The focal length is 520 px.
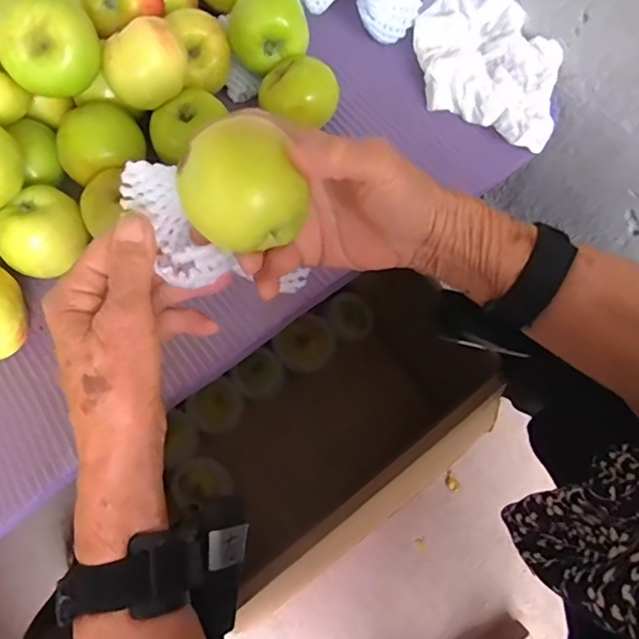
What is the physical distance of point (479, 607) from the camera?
0.691 metres

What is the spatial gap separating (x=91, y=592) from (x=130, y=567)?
0.020 meters

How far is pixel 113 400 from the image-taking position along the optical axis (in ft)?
0.763

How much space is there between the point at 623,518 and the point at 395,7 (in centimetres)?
42.1

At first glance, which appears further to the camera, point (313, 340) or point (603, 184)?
point (313, 340)

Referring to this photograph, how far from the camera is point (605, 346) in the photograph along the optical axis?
30.3 centimetres

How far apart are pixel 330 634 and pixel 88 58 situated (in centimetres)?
70.3

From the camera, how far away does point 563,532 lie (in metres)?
0.353

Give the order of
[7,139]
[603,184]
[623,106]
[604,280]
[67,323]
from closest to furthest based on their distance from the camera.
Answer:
[67,323], [604,280], [7,139], [623,106], [603,184]

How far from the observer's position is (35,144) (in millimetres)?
385

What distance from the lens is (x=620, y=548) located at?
0.993ft

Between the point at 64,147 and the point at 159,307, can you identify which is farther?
the point at 64,147

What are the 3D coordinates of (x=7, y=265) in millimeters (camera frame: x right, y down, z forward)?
(-228, -39, 366)

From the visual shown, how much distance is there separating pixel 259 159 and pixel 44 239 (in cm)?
20.7

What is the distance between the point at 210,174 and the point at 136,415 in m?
0.116

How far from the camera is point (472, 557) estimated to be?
721mm

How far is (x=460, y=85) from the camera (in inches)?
17.44

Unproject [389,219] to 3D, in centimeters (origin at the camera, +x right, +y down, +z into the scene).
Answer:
(3.7, -5.4, 28.7)

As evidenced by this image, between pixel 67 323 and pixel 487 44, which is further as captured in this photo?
pixel 487 44

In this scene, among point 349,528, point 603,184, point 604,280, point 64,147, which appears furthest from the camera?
point 349,528

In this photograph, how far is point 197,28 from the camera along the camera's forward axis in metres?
0.412

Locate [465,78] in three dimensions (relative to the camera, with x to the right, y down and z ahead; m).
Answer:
(0.119, -0.199, 0.441)

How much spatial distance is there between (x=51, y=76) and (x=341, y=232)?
22.4cm
